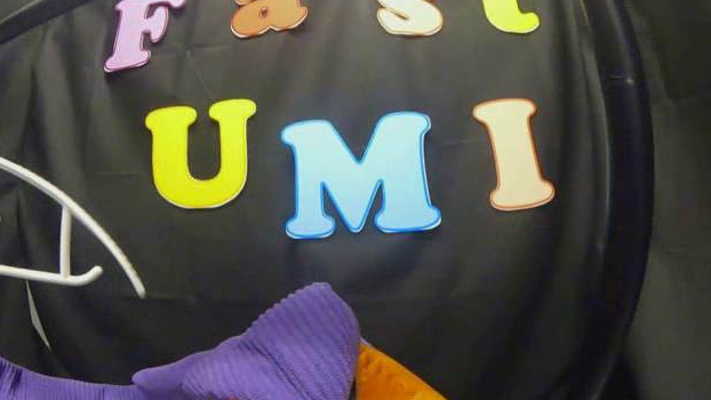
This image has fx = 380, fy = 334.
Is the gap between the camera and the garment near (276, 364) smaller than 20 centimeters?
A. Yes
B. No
A
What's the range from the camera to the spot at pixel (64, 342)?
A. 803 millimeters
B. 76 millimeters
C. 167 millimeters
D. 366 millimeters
A
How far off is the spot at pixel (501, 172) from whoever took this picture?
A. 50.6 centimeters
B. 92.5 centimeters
B
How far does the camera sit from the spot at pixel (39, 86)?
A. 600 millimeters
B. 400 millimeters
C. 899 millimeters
C
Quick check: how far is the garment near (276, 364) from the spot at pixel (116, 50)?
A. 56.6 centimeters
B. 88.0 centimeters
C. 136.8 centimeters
C
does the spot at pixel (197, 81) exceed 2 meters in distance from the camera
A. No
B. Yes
A
